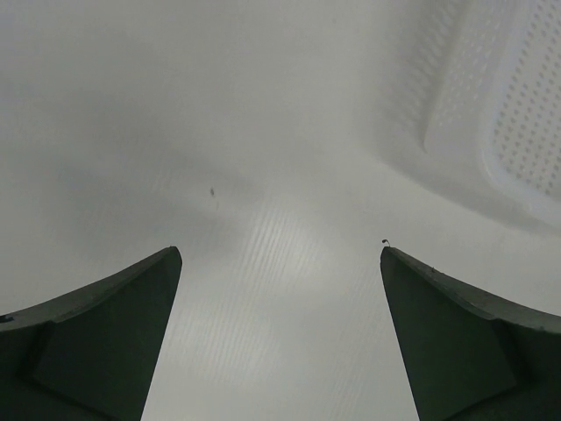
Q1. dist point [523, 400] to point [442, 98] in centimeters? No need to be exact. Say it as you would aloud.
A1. thirty-one centimetres

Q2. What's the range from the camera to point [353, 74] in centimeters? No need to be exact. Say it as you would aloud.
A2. thirty centimetres

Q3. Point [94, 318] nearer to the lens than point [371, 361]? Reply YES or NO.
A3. YES

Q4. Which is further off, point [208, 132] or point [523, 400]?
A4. point [208, 132]

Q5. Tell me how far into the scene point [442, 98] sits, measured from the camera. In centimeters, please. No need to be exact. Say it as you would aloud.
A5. thirty-two centimetres

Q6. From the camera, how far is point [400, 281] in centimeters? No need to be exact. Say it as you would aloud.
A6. thirteen centimetres

